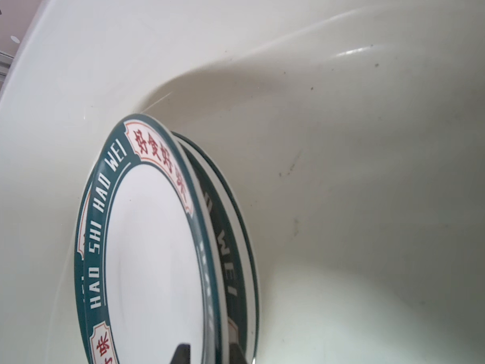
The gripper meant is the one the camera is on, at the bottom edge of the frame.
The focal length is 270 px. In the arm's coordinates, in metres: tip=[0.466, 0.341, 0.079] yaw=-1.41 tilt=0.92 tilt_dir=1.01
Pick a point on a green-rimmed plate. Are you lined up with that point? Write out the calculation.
Green-rimmed plate: pixel (153, 258)
Going straight down, the gripper lands at: (280, 319)
Offset right in the picture: about -0.071 m
Offset up in the picture: about 0.025 m
Picture right, in the arm's axes = (cos(yaw), sin(yaw)) = (cos(-1.41), sin(-1.41)) = (0.160, -0.987)
Picture up, in the arm's axes = (-sin(yaw), cos(yaw)) = (0.987, 0.160)
Move = offset right * picture right + offset up * picture up = -0.071 * (0.160, -0.987) + 0.025 * (0.987, 0.160) = (0.013, 0.074) m
New position = tip + move = (0.466, 0.341) + (0.013, 0.074) = (0.479, 0.415) m
Distance to move = sqrt(0.013^2 + 0.074^2) = 0.075 m
Lined up (within 0.02 m)? 0.075 >= 0.02, so no
